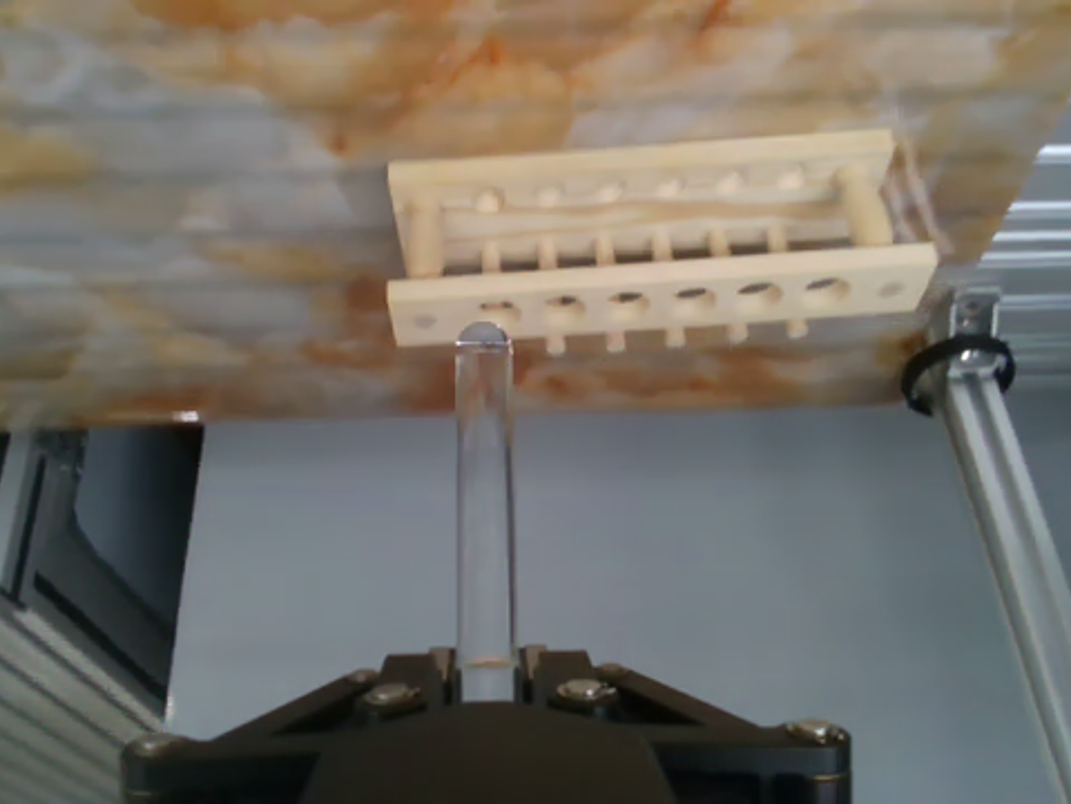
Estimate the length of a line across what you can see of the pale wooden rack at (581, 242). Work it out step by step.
Actual size ≈ 22.0 cm
Edges: (406, 263), (891, 231)
Size in the image = √((891 − 406)² + (263 − 231)²) = 486 px
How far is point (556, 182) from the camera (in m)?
0.477
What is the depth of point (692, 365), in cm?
63.1
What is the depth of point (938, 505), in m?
0.804
